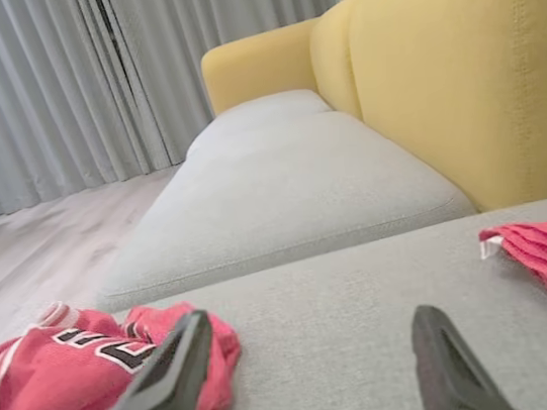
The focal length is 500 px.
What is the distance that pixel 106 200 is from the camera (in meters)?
3.255

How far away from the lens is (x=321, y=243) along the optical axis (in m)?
0.665

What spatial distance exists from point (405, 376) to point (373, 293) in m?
0.107

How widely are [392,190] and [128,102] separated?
338.3cm

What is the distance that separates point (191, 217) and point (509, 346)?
1.985 feet

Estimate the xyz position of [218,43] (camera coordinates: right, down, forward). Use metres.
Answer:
(-0.372, -1.104, 3.717)

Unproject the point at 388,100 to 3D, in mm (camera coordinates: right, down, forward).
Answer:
(269, -240, 1196)

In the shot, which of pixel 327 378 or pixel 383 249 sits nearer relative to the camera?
pixel 327 378

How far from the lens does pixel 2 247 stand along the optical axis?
110.52 inches

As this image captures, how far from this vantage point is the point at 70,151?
12.672ft

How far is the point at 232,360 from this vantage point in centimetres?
31.2

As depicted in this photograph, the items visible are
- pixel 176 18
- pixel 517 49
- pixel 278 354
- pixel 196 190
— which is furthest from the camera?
pixel 176 18

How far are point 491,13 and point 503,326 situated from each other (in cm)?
44.2

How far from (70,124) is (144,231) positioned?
329.2 centimetres

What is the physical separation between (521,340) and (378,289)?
0.398ft

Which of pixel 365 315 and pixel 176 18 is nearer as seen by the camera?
pixel 365 315

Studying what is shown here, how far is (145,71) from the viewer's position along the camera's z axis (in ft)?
12.316

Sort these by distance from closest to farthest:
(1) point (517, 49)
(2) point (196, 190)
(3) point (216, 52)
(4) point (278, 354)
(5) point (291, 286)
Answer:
(4) point (278, 354) → (5) point (291, 286) → (1) point (517, 49) → (2) point (196, 190) → (3) point (216, 52)

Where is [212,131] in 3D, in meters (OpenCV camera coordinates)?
(-0.241, -0.288, 2.102)

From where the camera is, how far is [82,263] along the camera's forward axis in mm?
2115

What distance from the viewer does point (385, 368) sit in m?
0.282

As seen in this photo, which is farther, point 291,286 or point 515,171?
point 515,171

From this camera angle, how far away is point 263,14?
3677 millimetres
